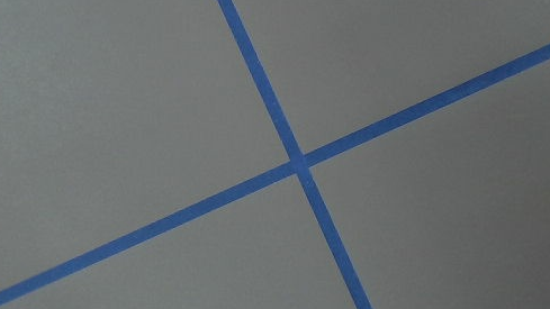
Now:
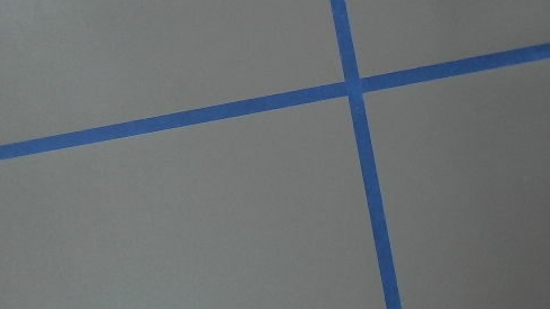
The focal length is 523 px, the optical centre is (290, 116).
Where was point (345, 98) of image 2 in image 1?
[294, 176]
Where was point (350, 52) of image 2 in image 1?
[288, 133]
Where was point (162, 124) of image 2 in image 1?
[137, 238]
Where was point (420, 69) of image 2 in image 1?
[354, 133]
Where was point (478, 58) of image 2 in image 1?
[404, 112]
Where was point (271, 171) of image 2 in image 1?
[244, 258]
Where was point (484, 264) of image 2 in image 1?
[459, 299]
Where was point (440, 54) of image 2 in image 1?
[369, 116]
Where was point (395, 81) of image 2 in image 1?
[335, 150]
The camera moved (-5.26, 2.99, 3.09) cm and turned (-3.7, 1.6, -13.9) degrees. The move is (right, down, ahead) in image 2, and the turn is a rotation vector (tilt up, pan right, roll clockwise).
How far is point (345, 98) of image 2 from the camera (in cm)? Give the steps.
Same point in image 1: (294, 176)
Lens distortion: small
With the camera's turn undone = (294, 176) rotated by (3.7, -1.6, 13.9) degrees = (269, 140)
Disparity in x = 269 - 345 = -76 px
Pixels from centre = 269 - 290 = -21 px
Depth = (focal length * move right - pixels from centre * move ahead) / disparity = (523 * (-5.26) - (-21) * 3.09) / (-76) = (-2750.98 - (-64.89)) / (-76) = -2686.09 / (-76) = 35.3 cm
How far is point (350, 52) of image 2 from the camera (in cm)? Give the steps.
Same point in image 1: (288, 133)
Lens distortion: small
With the camera's turn undone = (288, 133) rotated by (3.7, -1.6, 13.9) degrees = (274, 97)
Disparity in x = 274 - 350 = -76 px
Pixels from centre = 274 - 290 = -16 px
Depth = (focal length * move right - pixels from centre * move ahead) / disparity = (523 * (-5.26) - (-16) * 3.09) / (-76) = (-2750.98 - (-49.44)) / (-76) = -2701.54 / (-76) = 35.5 cm
